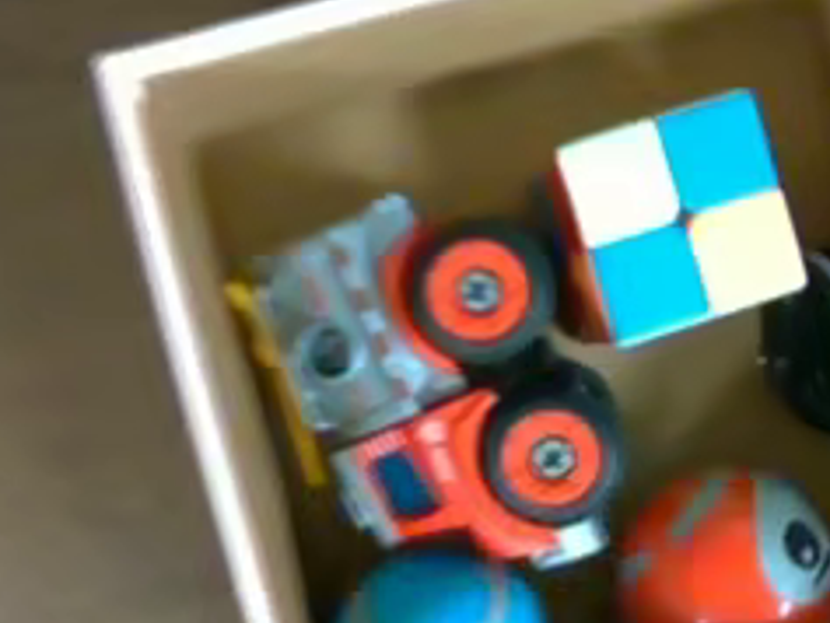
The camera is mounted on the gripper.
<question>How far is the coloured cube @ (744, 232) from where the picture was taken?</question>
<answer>Roughly 28 centimeters.</answer>
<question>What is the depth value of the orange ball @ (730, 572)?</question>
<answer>Estimated at 28 centimeters.</answer>
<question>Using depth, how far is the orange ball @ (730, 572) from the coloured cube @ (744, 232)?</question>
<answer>Just about 8 centimeters.</answer>
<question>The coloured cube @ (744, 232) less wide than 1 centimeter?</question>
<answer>no</answer>
